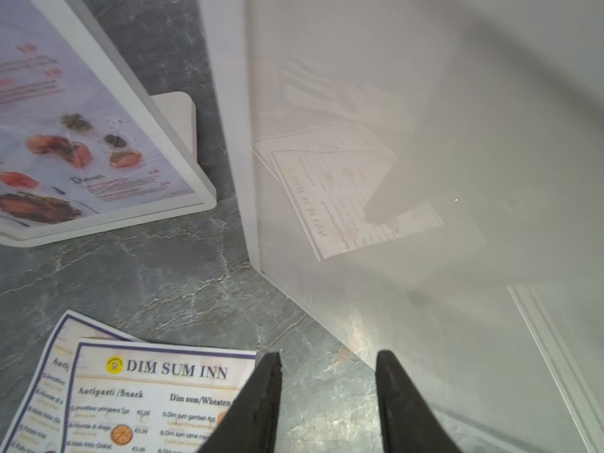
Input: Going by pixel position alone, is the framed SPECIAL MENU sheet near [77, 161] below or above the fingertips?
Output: above
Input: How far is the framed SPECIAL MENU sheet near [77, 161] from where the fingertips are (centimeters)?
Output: 17.8 centimetres
